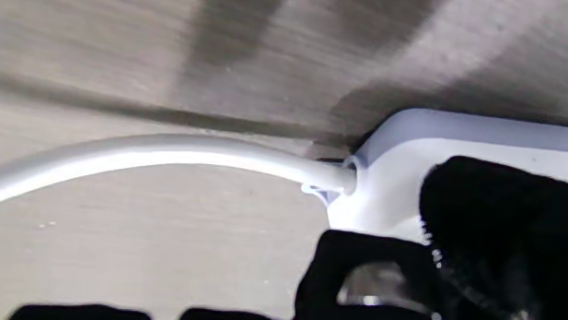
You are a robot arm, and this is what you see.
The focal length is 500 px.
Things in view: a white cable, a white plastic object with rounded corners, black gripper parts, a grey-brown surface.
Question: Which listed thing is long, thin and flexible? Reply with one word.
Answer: Cable

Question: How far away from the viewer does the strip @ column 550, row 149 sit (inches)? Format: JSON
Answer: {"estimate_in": 5.2}

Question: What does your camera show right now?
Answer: A thick pale cord runs into the end of a rounded plastic object on a greyish surface, with dark gripper parts along the bottom and right.

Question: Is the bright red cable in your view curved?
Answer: It's curved, but white, not red.

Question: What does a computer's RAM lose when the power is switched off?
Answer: The data stored in it.

